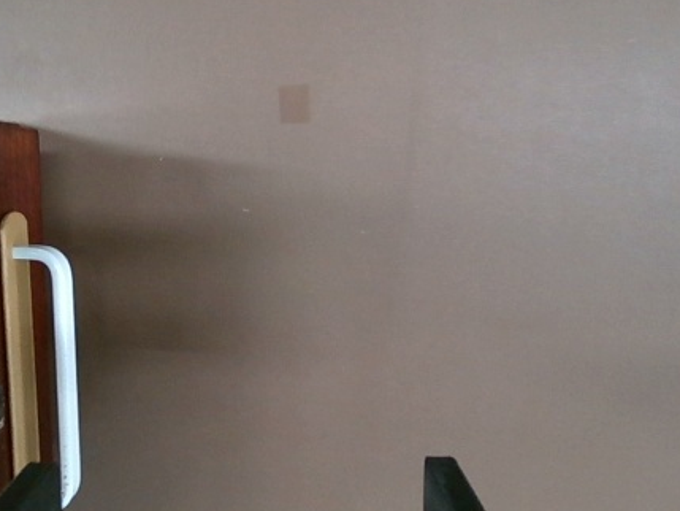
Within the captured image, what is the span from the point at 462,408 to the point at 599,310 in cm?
13.7

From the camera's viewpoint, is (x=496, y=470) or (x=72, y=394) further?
(x=496, y=470)

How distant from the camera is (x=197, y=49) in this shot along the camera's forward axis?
47.8 centimetres

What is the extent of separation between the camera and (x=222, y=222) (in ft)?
1.647

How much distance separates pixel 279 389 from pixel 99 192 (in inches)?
8.90

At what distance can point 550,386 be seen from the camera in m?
0.526

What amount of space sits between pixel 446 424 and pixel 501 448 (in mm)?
51

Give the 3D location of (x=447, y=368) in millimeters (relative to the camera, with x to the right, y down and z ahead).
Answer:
(89, 94, 524)

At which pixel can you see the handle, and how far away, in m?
(68, 361), 0.402 m

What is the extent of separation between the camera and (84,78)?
1.578 ft

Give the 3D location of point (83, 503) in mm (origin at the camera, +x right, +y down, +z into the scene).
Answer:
(-235, 227, 546)

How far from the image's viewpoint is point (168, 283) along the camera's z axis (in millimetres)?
511

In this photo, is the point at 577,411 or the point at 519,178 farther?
the point at 577,411

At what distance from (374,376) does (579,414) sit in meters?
0.171

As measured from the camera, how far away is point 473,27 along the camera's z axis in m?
0.477

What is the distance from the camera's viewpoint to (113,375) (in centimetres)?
52.5

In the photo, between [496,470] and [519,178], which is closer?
[519,178]

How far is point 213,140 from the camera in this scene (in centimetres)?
49.0
